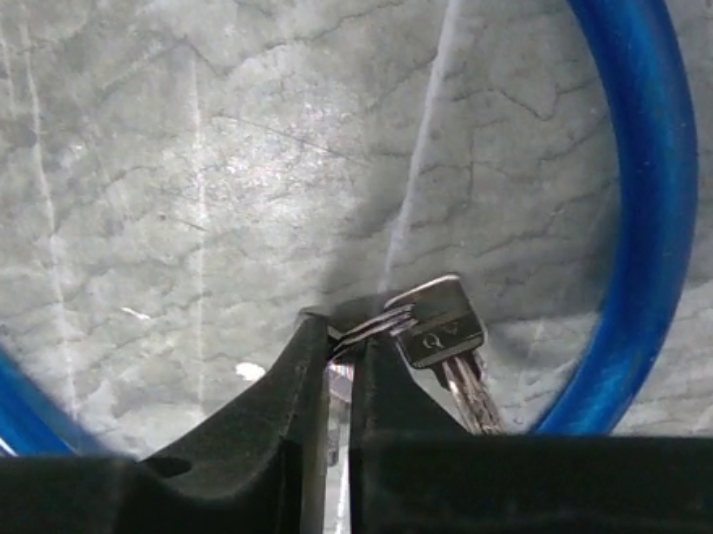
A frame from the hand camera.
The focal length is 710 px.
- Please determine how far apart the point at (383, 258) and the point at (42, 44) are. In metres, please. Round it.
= 0.08
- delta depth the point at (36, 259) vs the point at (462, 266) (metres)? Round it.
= 0.02
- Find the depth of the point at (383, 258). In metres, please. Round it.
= 0.14
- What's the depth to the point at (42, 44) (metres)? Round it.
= 0.13
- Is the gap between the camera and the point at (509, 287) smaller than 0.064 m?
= No
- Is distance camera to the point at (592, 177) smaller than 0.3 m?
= Yes
